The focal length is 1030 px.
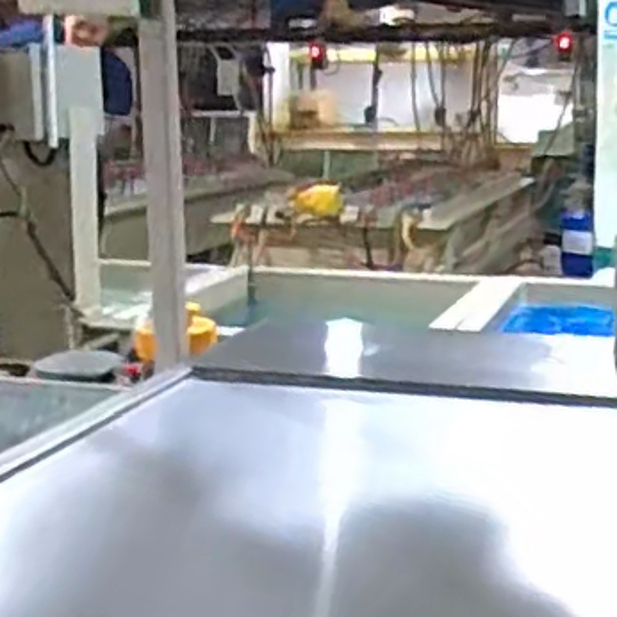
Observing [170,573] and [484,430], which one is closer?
[170,573]

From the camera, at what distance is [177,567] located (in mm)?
1168

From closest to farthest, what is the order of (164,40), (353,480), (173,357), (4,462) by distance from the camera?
(4,462), (353,480), (164,40), (173,357)

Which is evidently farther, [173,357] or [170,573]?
[173,357]

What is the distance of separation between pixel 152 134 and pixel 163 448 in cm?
47.5

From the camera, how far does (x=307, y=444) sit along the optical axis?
4.228 feet

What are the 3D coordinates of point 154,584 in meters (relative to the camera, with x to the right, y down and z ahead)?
(-0.171, 0.307, 1.182)

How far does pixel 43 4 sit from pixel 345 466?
873 millimetres

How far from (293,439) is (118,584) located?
0.261 m

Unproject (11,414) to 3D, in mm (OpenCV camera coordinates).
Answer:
(-437, 156, 1561)

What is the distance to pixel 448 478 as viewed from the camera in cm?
131.4

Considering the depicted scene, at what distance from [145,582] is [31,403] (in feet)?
1.495

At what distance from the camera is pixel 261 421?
1.268 meters

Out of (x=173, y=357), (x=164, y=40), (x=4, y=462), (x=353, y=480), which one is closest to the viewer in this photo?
(x=4, y=462)

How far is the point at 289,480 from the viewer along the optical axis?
49.91 inches

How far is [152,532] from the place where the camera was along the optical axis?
1208mm

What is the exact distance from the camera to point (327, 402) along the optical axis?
1.311m

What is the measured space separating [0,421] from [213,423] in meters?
0.469

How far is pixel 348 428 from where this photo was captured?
1.307 m

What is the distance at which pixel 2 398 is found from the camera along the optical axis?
1558 mm

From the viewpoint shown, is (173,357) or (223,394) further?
(173,357)

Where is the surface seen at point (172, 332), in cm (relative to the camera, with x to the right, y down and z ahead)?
(-20.5, 3.6, 157.0)

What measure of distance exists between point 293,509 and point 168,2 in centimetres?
72.0
